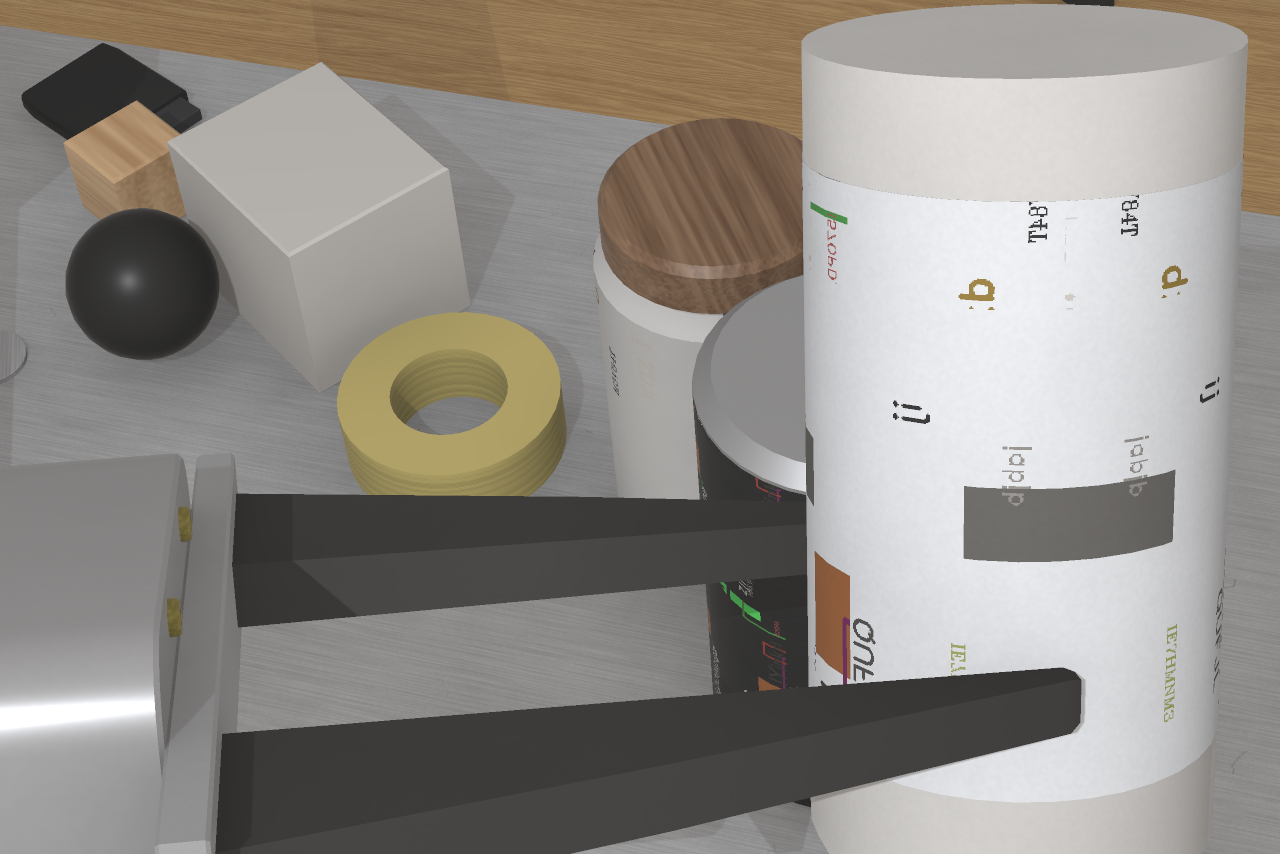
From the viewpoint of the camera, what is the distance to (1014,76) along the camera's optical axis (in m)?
0.291

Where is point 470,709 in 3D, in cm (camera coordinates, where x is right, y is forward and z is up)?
(-4.2, 60.4, -7.0)

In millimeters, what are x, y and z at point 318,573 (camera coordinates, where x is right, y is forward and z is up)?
(-47, 357, -22)

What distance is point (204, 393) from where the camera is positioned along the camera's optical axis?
685mm

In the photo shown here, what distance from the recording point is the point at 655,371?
1.869 ft

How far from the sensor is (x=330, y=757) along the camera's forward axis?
293 millimetres

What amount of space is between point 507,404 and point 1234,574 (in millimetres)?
194

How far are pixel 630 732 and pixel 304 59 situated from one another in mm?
1726

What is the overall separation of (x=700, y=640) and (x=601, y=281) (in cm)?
10.1

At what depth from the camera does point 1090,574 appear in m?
0.310

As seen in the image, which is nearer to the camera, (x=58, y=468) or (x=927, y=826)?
(x=927, y=826)

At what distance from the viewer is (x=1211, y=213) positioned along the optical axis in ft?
0.997

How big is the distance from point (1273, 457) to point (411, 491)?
22.9cm

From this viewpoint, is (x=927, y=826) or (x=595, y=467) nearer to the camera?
(x=927, y=826)

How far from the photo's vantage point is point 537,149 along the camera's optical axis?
74.8 cm

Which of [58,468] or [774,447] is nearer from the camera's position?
[58,468]

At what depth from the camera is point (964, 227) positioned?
0.974 feet
